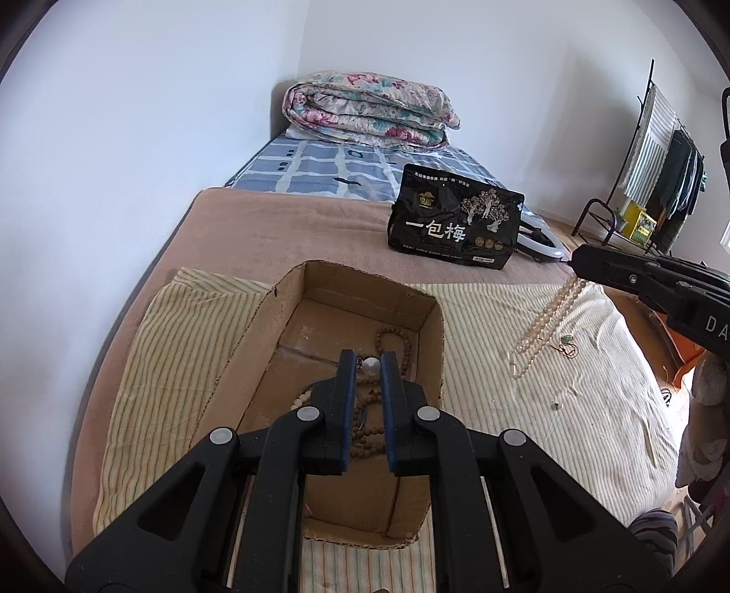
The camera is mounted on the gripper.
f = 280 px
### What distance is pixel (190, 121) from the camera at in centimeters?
38.4 centimeters.

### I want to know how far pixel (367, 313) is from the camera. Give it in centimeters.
34.4 centimeters.

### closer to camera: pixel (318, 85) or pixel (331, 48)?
Pixel (318, 85).

